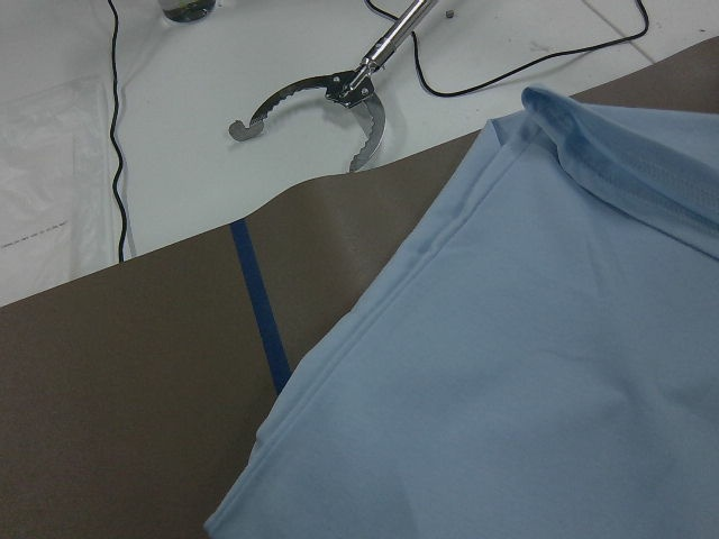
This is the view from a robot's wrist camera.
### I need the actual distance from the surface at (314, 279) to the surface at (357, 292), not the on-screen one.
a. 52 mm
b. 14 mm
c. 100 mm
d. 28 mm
d. 28 mm

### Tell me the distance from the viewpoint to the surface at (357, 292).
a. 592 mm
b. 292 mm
b. 292 mm

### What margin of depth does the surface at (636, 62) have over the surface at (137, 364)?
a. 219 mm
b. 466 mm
a. 219 mm

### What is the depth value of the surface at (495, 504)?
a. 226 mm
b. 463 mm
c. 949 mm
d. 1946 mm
a. 226 mm

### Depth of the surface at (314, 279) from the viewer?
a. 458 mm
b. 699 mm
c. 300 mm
c. 300 mm

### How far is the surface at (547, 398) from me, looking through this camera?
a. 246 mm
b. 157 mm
a. 246 mm

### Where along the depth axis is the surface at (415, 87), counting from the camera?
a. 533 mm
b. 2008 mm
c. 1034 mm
a. 533 mm

